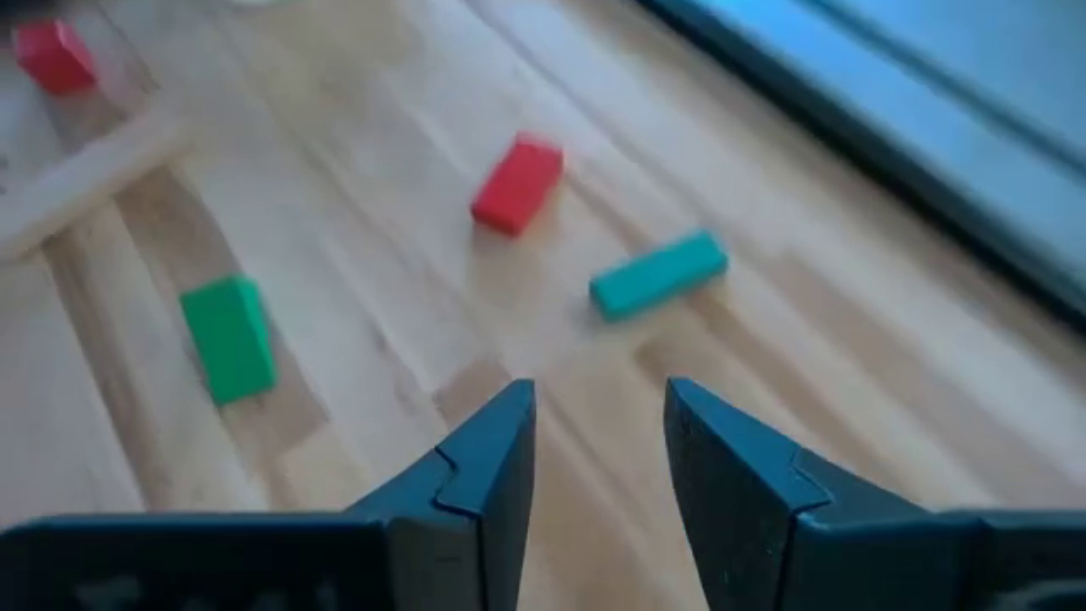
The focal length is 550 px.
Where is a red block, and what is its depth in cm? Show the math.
Pixel: (516, 180)
Edge pixels: (494, 169), (543, 202)
Size in pixels = √((543 − 494)² + (202 − 169)²) = 59 px
Physical size ≈ 3.5 cm
Distance = focal length × physical size ÷ size in pixels = 550 × 3.5 ÷ 59 = 32.6 cm
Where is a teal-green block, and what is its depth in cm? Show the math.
Pixel: (659, 277)
Edge pixels: (594, 305), (722, 246)
Size in pixels = √((722 − 594)² + (305 − 246)²) = 141 px
Physical size ≈ 7.6 cm
Distance = focal length × physical size ÷ size in pixels = 550 × 7.6 ÷ 141 = 29.6 cm
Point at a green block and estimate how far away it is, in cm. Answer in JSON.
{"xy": [228, 340], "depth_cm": 27.8}
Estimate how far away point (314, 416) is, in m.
0.271
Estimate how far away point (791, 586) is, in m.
0.061
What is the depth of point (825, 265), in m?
0.307
